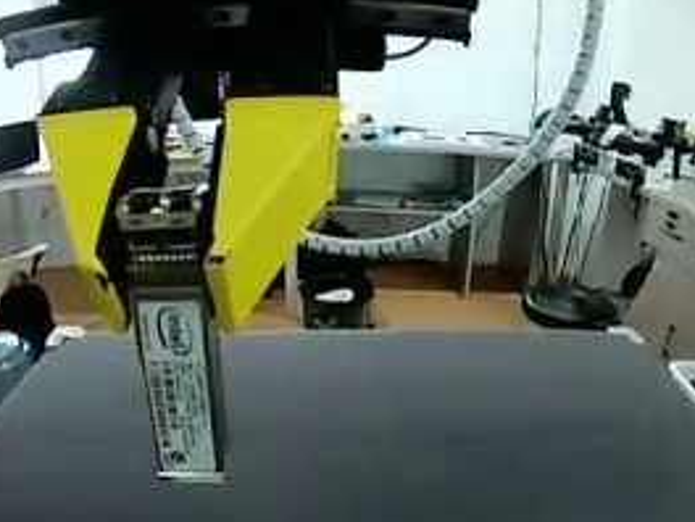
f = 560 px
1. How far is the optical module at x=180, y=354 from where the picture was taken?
4.2 inches.
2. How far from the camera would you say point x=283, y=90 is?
5.0 inches.
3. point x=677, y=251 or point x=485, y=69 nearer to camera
Point x=677, y=251.
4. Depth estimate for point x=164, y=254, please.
4.0 inches.
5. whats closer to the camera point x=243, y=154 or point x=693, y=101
Point x=243, y=154.
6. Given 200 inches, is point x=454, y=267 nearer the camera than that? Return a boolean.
True
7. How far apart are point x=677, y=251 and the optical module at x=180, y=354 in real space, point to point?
77.4 inches.
